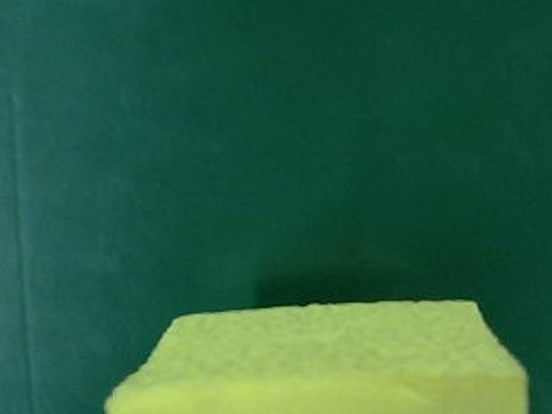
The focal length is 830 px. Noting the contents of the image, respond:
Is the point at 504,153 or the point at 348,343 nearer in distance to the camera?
the point at 348,343

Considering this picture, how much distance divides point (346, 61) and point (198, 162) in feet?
0.138

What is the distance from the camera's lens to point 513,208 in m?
0.195

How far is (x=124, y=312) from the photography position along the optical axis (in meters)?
0.194

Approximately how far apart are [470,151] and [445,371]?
2.99 inches

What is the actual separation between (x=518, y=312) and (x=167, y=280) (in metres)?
0.082

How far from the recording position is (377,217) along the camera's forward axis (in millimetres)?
195

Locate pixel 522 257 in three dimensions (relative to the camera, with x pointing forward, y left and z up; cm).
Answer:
(19.6, -5.7, -1.2)

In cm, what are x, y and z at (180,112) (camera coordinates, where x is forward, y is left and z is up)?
(19.3, 2.2, 2.2)

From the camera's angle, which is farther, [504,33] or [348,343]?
[504,33]

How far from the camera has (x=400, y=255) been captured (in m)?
0.196

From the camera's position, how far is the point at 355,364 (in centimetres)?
13.6

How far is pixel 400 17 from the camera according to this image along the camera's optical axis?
19.1 centimetres

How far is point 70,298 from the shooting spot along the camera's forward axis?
19.4 centimetres

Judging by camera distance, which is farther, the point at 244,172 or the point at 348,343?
the point at 244,172

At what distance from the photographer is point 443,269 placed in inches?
7.72

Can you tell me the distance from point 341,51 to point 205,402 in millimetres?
93

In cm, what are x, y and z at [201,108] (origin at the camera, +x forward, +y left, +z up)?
(19.3, 1.7, 2.3)

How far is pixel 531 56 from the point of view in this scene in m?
0.192

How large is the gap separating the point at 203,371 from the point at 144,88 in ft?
0.260

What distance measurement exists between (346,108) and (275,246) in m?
0.036
